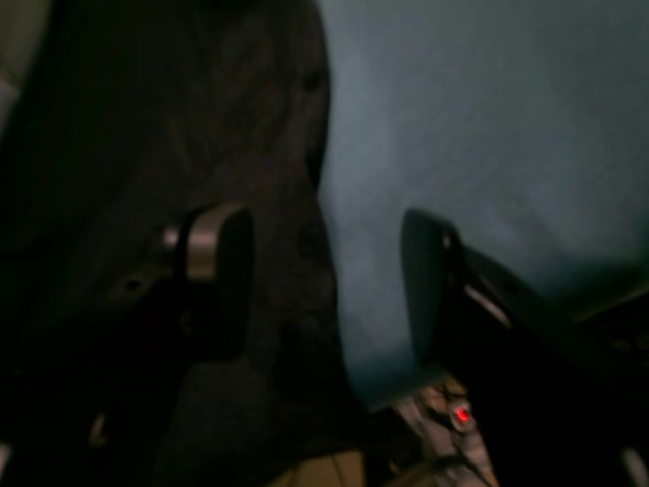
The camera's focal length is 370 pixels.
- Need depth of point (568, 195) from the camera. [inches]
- About 4.5 inches.
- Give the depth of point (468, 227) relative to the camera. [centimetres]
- About 13.0 centimetres.
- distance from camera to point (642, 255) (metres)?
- About 0.100 metres.
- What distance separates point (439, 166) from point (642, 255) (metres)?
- About 0.068 metres.
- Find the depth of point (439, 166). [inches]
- About 5.6 inches.
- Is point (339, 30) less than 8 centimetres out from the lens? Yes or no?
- No.
